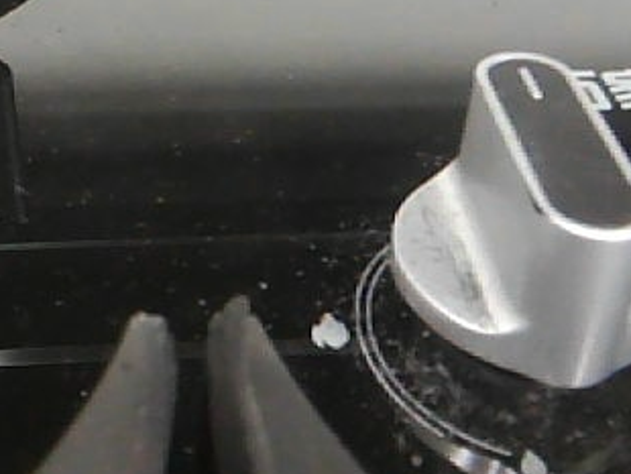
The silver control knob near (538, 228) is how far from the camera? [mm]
Around 138mm.
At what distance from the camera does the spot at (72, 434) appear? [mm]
Around 82mm.
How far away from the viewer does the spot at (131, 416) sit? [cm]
Around 8.5cm.
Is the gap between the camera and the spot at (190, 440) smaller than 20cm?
Yes.
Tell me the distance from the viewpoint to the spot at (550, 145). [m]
Around 0.146m.
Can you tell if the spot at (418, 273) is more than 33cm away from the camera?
No.
